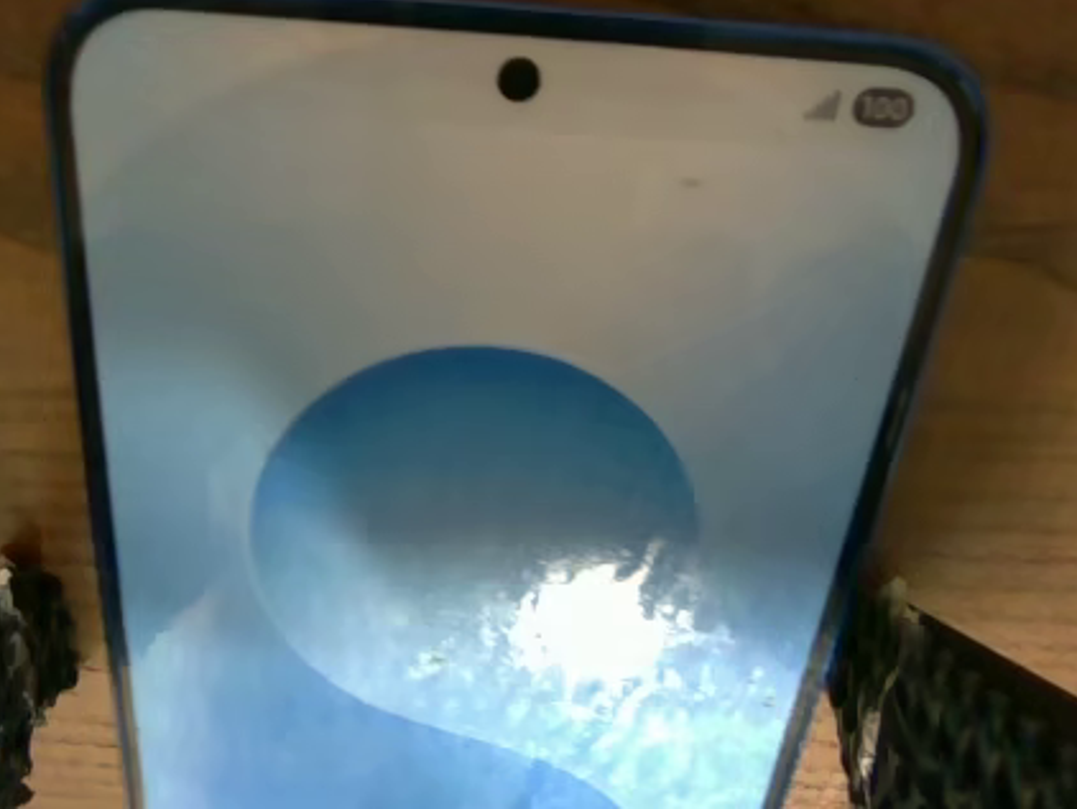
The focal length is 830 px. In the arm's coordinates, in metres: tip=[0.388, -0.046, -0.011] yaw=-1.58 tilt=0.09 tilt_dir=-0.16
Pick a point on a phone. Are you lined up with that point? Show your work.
Phone: at (509, 259)
Going straight down, the gripper lands at: (447, 644)
Error right in the image ≈ 0.005 m
Error up in the image ≈ 0.047 m
Image right, in the arm's axes = (cos(yaw), sin(yaw)) = (cos(-1.58), sin(-1.58)) = (-0.009, -1.000)
Image up, in the arm's axes = (-sin(yaw), cos(yaw)) = (1.000, -0.009)
Move = error right × image right + error up × image up = 0.005 × (-0.009, -1.000) + 0.047 × (1.000, -0.009) = (0.047, -0.005) m
New position = tip + move = (0.388, -0.046) + (0.047, -0.005) = (0.435, -0.051) m
Length of the move = √(0.047² + (-0.005)²) = 0.047 m
Lined up (within 0.02 m)? 0.047 ≥ 0.02, so no
